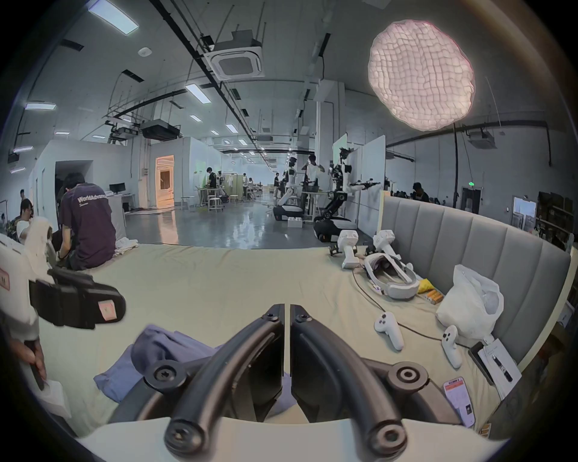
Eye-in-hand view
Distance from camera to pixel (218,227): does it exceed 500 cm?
No.
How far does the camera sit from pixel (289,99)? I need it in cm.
Approx. 553.9 cm.
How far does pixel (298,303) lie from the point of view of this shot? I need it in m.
Approx. 0.546 m.
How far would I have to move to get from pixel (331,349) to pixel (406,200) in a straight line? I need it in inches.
Approx. 39.6 in.
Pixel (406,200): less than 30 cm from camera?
No.
